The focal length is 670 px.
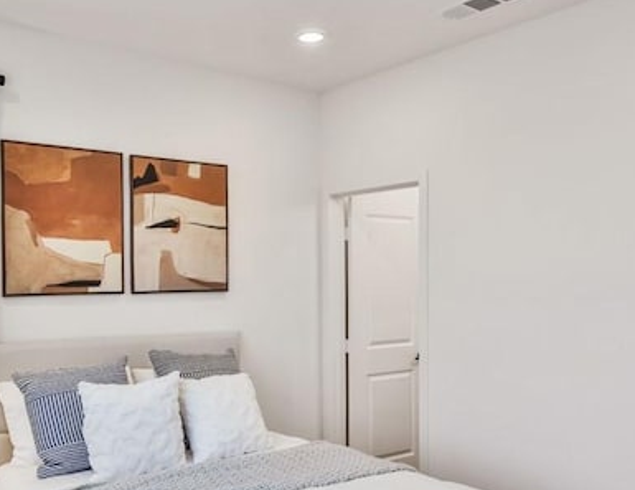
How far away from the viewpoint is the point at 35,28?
10.5 ft

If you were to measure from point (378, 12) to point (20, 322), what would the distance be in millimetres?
2207

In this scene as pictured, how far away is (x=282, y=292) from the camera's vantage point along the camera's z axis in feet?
13.6

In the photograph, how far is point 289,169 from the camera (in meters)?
4.24

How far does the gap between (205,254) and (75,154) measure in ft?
2.99

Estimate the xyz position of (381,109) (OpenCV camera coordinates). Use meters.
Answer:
(0.36, -0.78, 4.01)

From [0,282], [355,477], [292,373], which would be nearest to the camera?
[355,477]

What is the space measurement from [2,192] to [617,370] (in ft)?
9.37

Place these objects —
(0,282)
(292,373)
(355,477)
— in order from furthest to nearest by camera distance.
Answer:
(292,373) → (0,282) → (355,477)

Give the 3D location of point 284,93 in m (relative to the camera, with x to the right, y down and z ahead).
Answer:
(-0.21, -0.94, 4.23)

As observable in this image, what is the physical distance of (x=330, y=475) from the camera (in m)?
2.53

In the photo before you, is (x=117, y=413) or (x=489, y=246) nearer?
(x=117, y=413)

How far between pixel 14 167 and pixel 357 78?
6.78ft

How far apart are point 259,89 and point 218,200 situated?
750 mm

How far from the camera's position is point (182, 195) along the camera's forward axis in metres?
3.69

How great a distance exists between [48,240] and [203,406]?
3.70 ft

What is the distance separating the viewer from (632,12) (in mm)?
2965

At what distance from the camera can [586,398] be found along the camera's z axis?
9.90 feet

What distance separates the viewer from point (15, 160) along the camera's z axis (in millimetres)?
3090

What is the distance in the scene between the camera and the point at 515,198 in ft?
10.9

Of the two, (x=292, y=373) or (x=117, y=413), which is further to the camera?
(x=292, y=373)

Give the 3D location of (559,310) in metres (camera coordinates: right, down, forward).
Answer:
(1.09, 0.31, 3.13)
